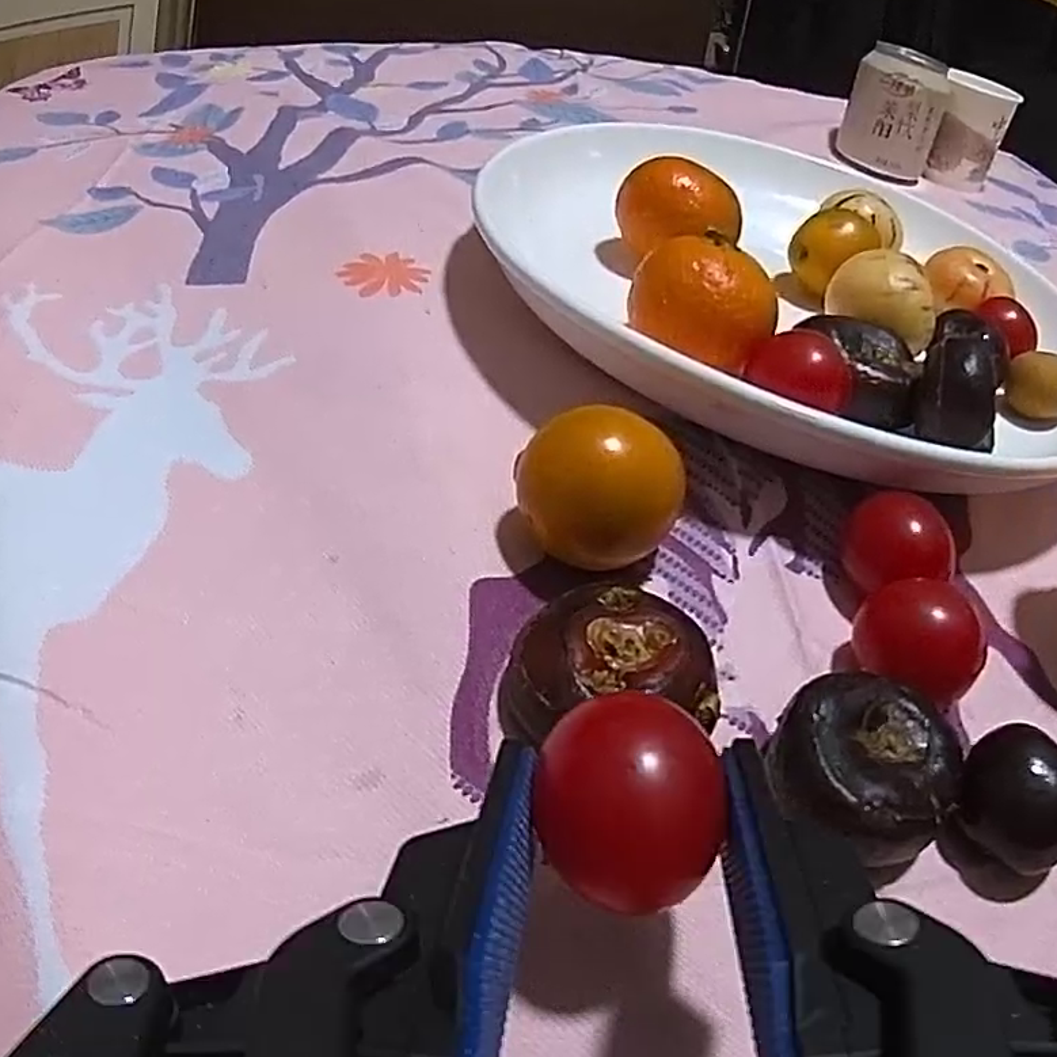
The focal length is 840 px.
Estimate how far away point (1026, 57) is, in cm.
119.0
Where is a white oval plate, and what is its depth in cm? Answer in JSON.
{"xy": [556, 212], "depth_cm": 30.8}
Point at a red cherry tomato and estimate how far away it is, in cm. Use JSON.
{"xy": [631, 802], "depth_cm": 10.3}
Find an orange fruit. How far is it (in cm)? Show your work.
Location: (600, 487)
Edge pixels: (548, 557), (646, 420)
Apparent size = √((646 − 548)² + (557 − 420)²) = 168 px
True size ≈ 3.8 cm
Depth = focal length × true size / apparent size = 840 × 3.8 / 168 = 19.0 cm
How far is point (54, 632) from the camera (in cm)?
14.6
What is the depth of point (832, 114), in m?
0.596
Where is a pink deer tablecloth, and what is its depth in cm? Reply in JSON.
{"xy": [27, 619], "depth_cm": 14.5}
